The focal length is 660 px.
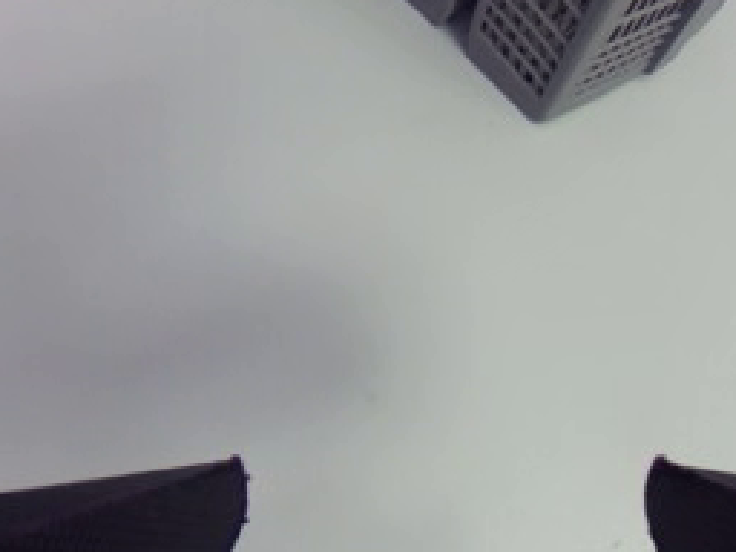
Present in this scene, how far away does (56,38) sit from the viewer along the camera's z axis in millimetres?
258

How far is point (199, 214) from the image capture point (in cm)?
23.2

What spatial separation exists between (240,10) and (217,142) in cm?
7.0

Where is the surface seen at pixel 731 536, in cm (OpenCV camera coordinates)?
(4.5, 3.3, 6.8)

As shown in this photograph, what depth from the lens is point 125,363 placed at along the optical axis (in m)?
0.211

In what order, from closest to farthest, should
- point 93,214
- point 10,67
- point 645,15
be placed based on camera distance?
point 645,15
point 93,214
point 10,67

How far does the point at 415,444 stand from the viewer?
20.7 centimetres

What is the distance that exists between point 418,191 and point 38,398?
0.511 feet

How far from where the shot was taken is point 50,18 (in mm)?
263

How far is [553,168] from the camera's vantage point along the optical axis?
24.8 centimetres

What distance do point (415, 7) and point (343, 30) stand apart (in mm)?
34

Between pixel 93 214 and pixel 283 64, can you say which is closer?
pixel 93 214

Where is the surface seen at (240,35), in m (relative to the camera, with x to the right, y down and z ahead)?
(-0.056, -0.101, 0.262)

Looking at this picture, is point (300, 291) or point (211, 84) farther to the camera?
point (211, 84)

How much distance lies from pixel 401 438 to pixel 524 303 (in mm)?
65

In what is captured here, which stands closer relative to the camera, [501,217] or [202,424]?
[202,424]

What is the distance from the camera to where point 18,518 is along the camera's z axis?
0.057m

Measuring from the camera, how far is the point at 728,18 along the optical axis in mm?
293

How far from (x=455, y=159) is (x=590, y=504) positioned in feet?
0.447

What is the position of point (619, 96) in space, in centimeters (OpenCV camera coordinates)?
(10.8, -8.1, 26.5)

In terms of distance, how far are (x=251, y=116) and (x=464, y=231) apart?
94mm

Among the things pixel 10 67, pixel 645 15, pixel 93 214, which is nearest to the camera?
pixel 645 15

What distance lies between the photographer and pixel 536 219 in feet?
0.785
